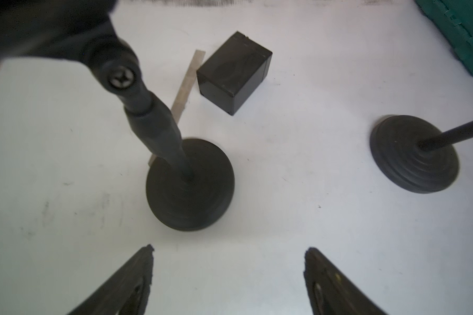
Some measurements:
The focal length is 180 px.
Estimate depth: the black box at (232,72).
25.3 centimetres

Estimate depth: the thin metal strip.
30.1 centimetres

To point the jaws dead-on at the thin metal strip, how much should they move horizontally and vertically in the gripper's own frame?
7.0 centimetres left; 6.0 centimetres up

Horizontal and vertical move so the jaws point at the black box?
0.5 centimetres right; 7.6 centimetres up

